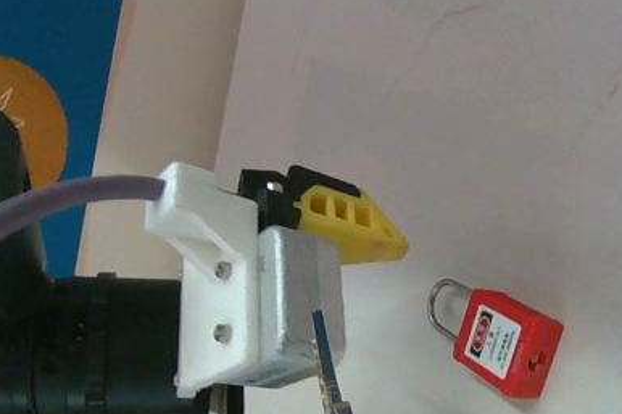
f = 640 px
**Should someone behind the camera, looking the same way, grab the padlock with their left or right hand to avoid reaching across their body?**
right

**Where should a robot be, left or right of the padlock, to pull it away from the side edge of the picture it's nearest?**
left

